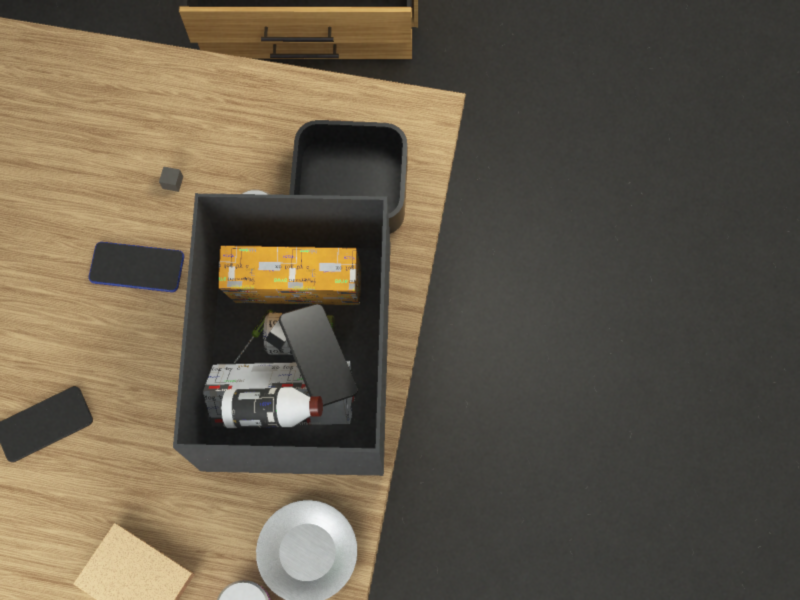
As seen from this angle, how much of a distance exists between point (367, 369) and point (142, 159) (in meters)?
0.564

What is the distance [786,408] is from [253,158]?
1.301 metres

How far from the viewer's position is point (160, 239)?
1.955 meters

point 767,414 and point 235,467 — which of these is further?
point 767,414

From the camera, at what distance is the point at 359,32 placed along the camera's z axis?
2.532 m

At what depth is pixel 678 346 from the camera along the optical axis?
2505 mm

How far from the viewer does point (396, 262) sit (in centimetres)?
193.6

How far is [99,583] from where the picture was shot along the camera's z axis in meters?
1.750

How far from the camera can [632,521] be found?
2.390m

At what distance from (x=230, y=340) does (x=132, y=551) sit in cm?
37.8

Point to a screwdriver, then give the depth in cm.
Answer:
(256, 332), 188.5 cm

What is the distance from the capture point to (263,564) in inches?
69.63

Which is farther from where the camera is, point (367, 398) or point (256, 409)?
point (367, 398)

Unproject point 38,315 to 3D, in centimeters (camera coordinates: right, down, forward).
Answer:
(-62.0, 2.7, 191.6)

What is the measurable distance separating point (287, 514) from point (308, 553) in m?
0.070

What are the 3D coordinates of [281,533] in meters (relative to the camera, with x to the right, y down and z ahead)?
(-0.190, 0.374, 1.791)

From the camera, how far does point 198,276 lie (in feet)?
5.754

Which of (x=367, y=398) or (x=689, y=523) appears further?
(x=689, y=523)

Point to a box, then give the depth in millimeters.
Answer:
(132,570), 1756 millimeters
